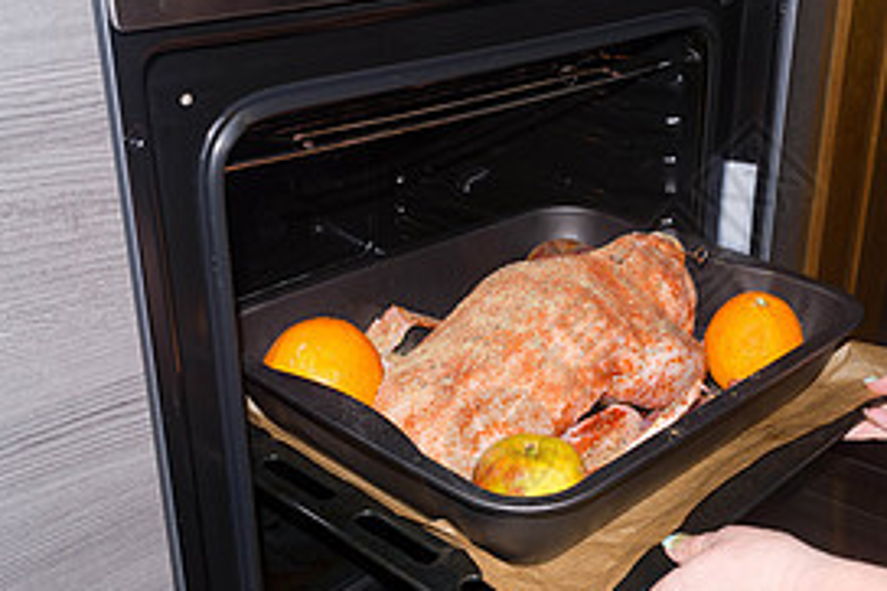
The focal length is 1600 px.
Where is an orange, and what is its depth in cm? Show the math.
Position in the image: (327, 357)
Edge pixels: (275, 341), (379, 373)
Size in the image = √((379 - 275)² + (373 - 341)²) = 109 px
True size ≈ 7.8 cm
Distance from the camera = focal length × true size / size in the image = 1600 × 7.8 / 109 = 114.5 cm
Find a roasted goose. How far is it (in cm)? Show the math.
Position in the image: (552, 354)
Edge pixels: (376, 403), (692, 315)
Size in the image = √((692 - 376)² + (403 - 315)²) = 328 px
True size ≈ 24.3 cm
Distance from the camera = focal length × true size / size in the image = 1600 × 24.3 / 328 = 118.5 cm
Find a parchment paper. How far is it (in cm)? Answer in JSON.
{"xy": [650, 514], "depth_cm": 110.3}
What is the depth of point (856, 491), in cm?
134.1
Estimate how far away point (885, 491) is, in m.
1.334
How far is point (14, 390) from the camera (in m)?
0.892
